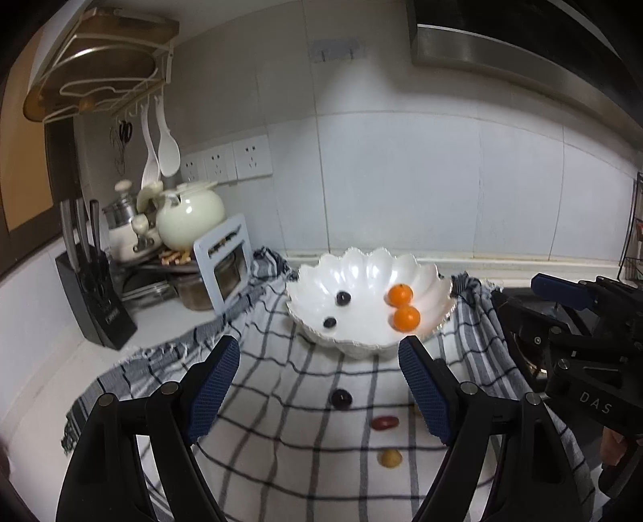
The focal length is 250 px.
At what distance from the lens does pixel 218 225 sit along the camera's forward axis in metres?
0.472

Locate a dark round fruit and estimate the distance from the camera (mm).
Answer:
[340, 399], 273 mm

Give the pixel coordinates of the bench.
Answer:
(48,374)

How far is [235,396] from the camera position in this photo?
0.303m

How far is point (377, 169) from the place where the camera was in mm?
451

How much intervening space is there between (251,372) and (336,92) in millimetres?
522

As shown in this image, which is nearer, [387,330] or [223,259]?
[387,330]

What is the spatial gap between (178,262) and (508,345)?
1.898 feet

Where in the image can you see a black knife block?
(97,297)

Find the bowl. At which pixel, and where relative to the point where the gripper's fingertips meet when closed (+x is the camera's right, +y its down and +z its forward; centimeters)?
[362,272], offset (9.1, -3.5, 37.9)

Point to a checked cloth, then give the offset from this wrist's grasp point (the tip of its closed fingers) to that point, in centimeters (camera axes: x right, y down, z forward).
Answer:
(281, 361), offset (-5.6, 10.2, 22.8)

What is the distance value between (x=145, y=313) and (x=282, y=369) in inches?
16.33

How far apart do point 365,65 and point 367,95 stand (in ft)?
0.224

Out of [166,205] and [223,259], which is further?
[223,259]

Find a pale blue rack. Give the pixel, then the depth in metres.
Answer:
(225, 264), 0.489 metres

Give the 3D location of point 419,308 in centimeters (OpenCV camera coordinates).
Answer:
(18.1, 6.5, 41.6)

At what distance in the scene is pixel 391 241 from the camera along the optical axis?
20.54 inches

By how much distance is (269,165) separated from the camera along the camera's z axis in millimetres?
486

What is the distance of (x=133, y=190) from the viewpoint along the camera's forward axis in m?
0.464

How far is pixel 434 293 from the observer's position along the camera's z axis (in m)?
0.413

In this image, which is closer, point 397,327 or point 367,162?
point 397,327

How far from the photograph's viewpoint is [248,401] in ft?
0.970

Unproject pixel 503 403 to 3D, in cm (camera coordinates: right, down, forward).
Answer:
(6.6, 4.7, 6.0)
